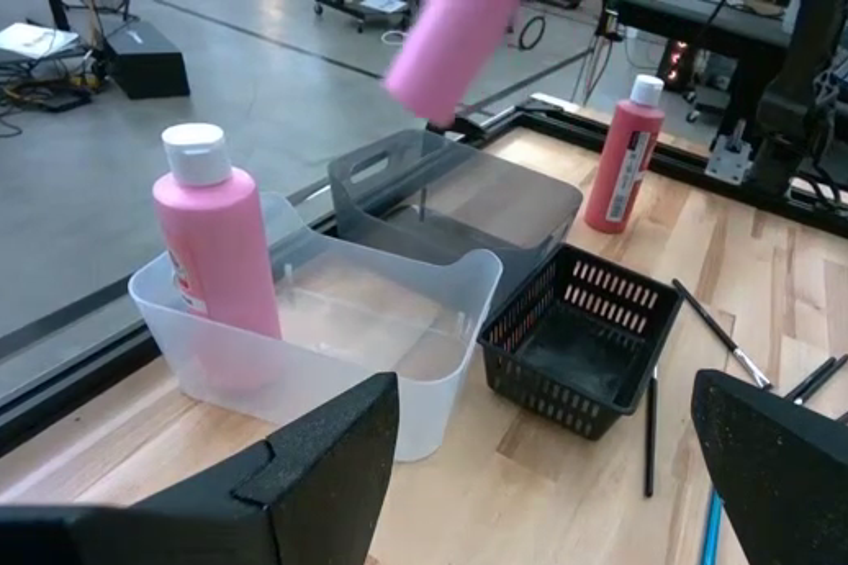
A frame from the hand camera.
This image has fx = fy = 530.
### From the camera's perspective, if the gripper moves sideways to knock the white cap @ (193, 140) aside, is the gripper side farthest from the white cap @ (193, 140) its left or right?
right

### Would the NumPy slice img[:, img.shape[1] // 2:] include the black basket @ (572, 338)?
yes

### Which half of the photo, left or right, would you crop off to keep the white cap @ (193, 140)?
right

